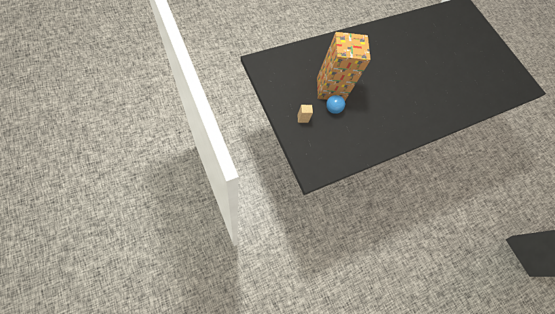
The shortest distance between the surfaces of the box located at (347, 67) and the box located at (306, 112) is 0.083 meters.
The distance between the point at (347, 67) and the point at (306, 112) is 0.192 meters.
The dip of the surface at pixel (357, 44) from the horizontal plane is 0°.
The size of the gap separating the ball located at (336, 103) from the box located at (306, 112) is 0.070 meters.
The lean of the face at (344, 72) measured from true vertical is 0°.
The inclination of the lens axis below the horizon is 68°.
